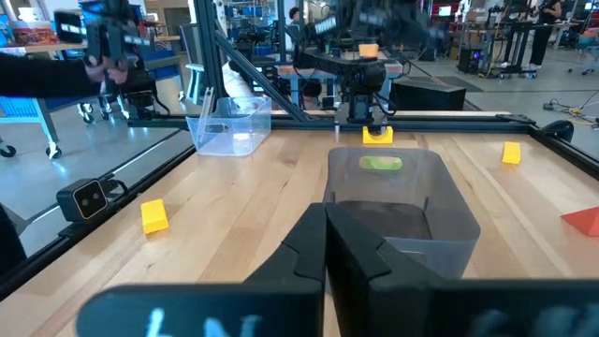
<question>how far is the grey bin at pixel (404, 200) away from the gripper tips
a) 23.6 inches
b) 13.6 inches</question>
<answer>b)</answer>
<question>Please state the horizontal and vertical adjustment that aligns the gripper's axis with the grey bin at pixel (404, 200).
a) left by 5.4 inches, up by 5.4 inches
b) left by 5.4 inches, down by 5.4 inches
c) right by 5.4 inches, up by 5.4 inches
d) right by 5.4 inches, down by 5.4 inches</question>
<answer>d)</answer>
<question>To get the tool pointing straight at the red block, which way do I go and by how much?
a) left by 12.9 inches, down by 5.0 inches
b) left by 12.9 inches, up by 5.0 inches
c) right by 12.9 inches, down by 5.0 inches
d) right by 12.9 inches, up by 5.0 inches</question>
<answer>c)</answer>
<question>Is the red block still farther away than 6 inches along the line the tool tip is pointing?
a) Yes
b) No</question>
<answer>a)</answer>
